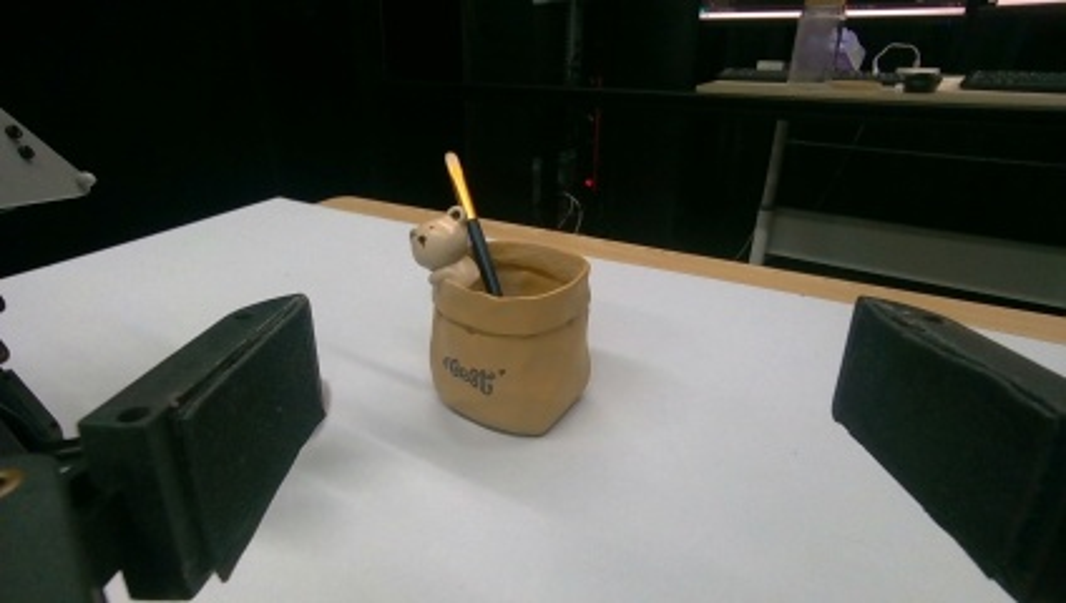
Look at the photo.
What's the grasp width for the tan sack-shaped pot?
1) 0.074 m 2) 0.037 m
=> 1
